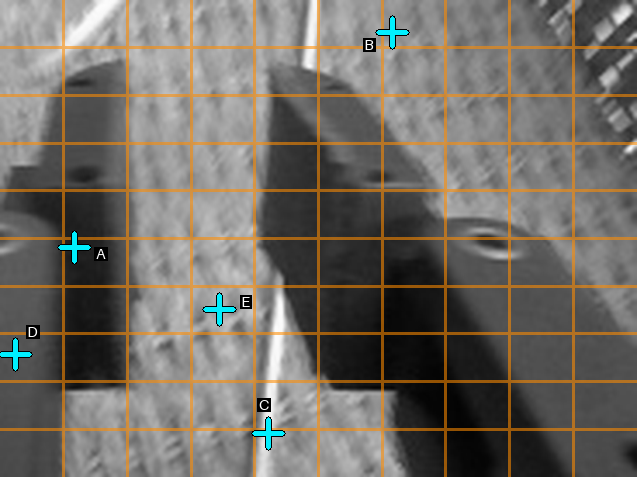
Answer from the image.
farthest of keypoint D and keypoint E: keypoint E
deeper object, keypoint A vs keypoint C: keypoint C
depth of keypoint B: 259 millimetres
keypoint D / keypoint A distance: 24 millimetres
